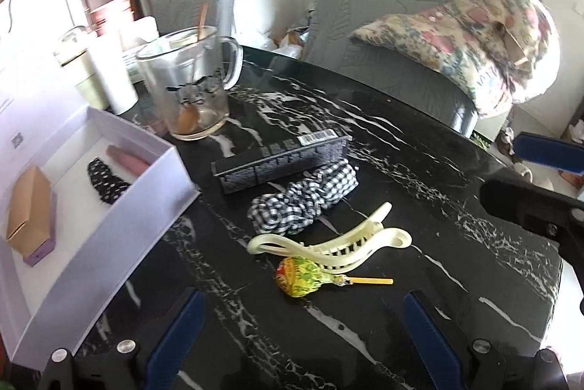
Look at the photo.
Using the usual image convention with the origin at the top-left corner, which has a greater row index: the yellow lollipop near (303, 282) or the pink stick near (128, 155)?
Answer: The yellow lollipop.
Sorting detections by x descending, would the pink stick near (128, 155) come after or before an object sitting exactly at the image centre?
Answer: After.
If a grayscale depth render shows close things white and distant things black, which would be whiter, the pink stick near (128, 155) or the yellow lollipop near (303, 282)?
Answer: The yellow lollipop.
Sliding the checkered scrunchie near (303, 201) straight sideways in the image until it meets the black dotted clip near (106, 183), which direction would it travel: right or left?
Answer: Left.
